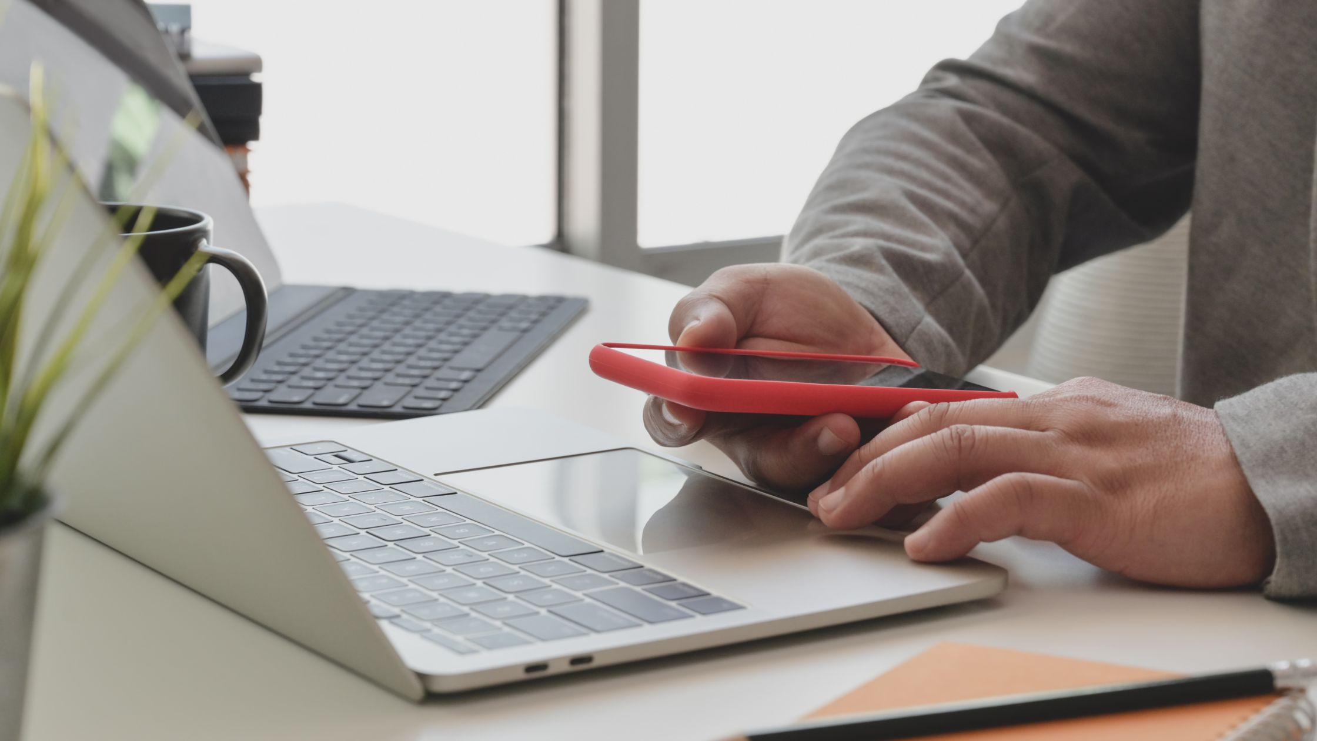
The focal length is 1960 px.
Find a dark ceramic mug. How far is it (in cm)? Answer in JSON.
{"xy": [196, 293], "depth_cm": 84.6}
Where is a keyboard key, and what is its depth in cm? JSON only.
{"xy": [517, 526], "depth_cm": 75.8}
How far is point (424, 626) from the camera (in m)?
0.665
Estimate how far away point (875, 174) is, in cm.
114.0
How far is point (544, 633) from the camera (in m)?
0.665
